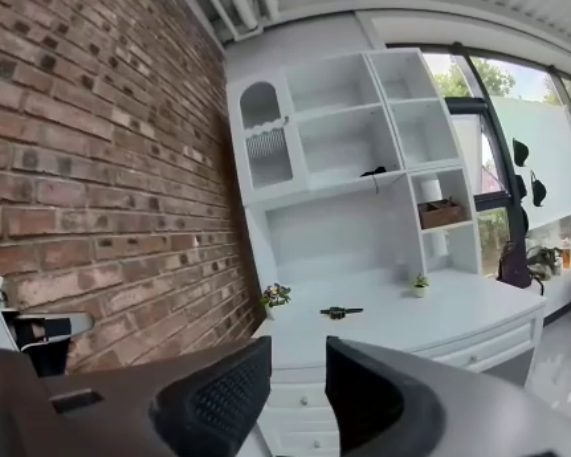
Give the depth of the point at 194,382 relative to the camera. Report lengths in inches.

2.3 inches

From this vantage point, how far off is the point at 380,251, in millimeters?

1040 millimeters

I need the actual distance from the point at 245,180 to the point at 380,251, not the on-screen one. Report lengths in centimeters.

80.1 centimeters

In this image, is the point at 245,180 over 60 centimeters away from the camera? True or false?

true

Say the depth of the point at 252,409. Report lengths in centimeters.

8.2 centimeters

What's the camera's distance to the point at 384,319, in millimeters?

566 millimeters

